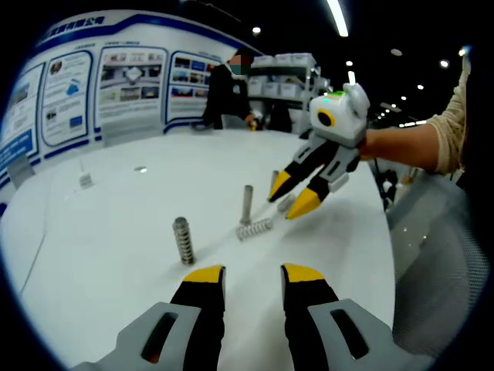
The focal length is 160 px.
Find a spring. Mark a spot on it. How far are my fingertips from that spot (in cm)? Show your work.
Where the fingertips would meet: at (253, 266), depth ~ 11.6 cm
Spring: at (259, 227), depth ~ 22.4 cm
Ahead = object depth - fingertip depth = 22.4 - 11.6 = 10.8 cm
Right of the fingertips ~ 1.1 cm
Down from the fingertips ~ -0.6 cm
Distance = sqrt(ahead**2 + right**2 + down**2) = sqrt(10.8**2 + 1.1**2 + (-0.6)**2) = 10.9 cm
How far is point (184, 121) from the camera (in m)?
2.13
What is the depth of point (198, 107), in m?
2.22
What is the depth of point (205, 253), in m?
0.18
